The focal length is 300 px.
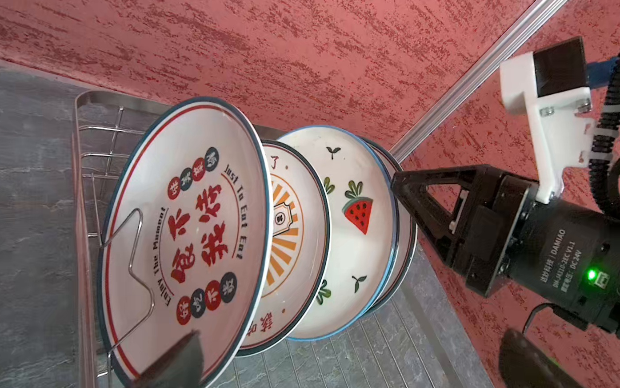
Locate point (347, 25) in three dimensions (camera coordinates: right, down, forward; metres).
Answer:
(0.063, -0.255, 0.469)

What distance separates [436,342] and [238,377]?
355mm

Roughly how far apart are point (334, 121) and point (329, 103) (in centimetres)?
5.3

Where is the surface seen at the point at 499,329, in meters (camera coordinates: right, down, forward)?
(0.400, 0.265, 0.596)

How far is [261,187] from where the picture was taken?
193mm

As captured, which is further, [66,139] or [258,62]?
[258,62]

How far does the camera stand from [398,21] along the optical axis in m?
0.489

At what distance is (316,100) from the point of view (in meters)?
0.581

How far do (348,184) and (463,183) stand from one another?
142mm

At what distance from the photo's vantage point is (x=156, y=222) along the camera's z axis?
28.1 centimetres

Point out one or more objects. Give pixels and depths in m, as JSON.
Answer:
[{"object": "red-character plate", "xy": [186, 235], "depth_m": 0.255}]

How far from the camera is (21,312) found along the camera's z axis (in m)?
0.266

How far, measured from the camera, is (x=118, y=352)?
25.3cm

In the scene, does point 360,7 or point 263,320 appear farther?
point 360,7

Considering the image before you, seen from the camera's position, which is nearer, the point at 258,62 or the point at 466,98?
the point at 258,62

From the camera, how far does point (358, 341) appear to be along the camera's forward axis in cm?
42.2

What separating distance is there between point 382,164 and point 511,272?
0.148 metres

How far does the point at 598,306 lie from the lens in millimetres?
137
